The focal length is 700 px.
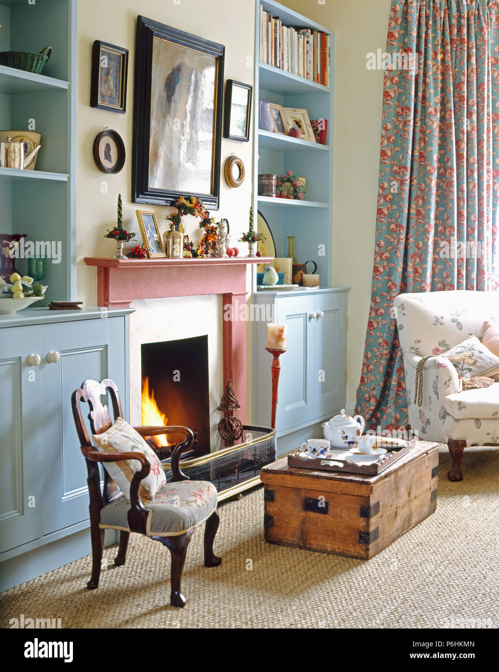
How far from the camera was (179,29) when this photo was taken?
337cm

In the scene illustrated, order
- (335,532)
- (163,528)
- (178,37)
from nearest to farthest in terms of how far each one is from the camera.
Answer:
1. (163,528)
2. (335,532)
3. (178,37)

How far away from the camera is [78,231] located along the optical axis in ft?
9.55

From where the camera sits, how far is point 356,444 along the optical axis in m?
2.95

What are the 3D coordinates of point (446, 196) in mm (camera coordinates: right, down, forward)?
(1284, -908, 4582)

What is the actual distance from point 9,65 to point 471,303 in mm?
2931

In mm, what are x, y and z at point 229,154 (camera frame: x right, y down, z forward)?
(-111, -994, 3852)

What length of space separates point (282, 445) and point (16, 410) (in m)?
2.21

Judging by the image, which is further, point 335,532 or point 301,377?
point 301,377

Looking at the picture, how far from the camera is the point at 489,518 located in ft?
10.7

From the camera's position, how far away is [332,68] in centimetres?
488

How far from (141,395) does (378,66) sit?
2.90 meters

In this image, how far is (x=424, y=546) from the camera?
9.47 ft

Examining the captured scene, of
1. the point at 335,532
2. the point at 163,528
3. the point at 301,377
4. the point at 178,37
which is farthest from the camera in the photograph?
the point at 301,377

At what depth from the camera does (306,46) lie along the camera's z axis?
4.62 m

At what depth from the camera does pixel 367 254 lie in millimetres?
4895

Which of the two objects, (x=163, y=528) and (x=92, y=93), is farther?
(x=92, y=93)

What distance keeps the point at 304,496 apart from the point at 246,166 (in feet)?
6.65

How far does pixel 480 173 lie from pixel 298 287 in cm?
138

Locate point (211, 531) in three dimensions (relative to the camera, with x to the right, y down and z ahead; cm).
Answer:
(-14, 73, 263)

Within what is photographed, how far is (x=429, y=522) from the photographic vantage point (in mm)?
3160

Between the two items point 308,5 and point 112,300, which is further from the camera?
point 308,5
